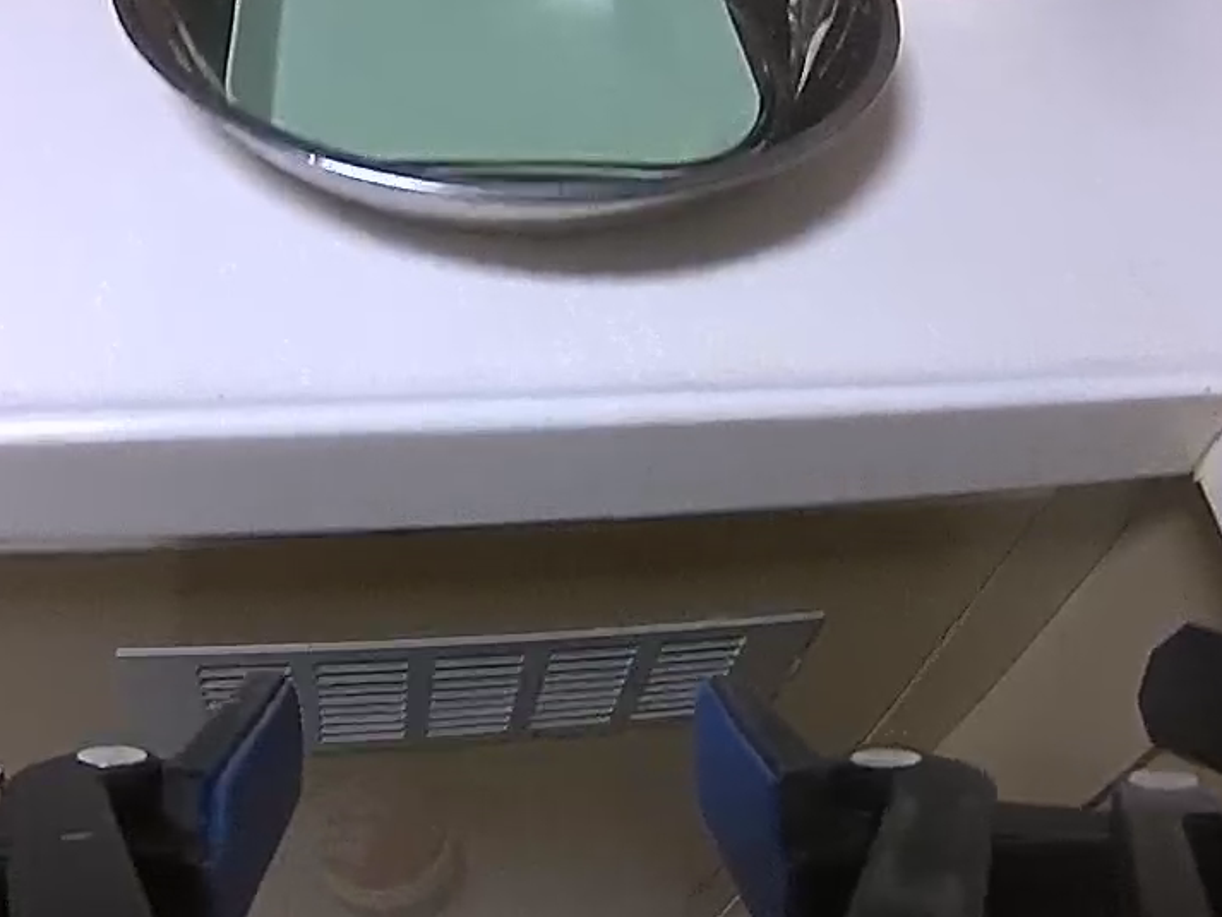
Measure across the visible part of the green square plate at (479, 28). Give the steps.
Actual size ~ 14.2 cm
Edge pixels: (233, 18), (735, 32)
Apparent size = sqrt((735 - 233)**2 + (32 - 18)**2) = 502 px
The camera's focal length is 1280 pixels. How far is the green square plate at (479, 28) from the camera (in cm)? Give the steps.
Distance from the camera = focal length * actual size / apparent size = 1280 * 14.2 / 502 = 36.2 cm
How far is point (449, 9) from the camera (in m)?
0.366
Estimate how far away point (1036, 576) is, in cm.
41.1
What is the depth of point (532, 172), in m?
0.288
